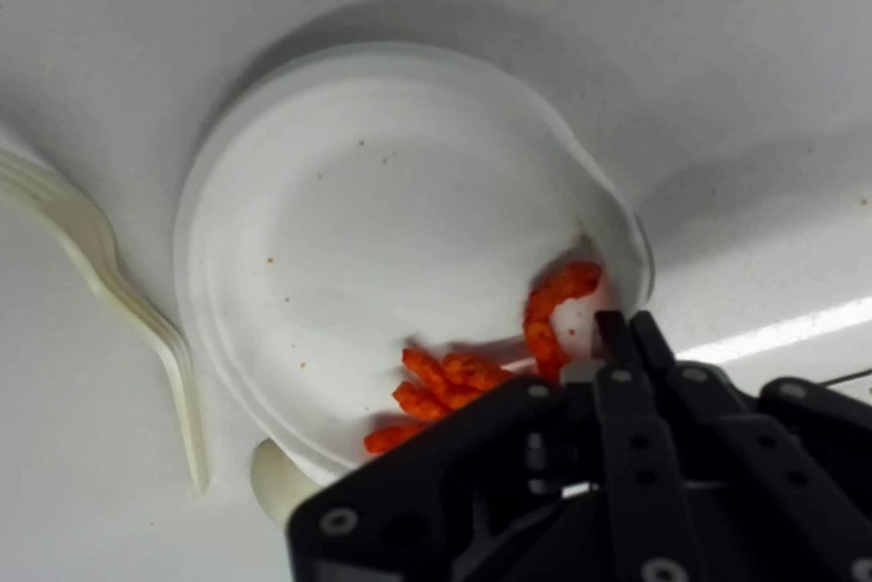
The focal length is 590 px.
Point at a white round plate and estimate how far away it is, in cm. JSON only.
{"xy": [396, 226], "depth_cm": 17.5}
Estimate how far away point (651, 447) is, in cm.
9.6
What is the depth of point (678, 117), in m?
0.161
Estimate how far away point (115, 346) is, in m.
0.214
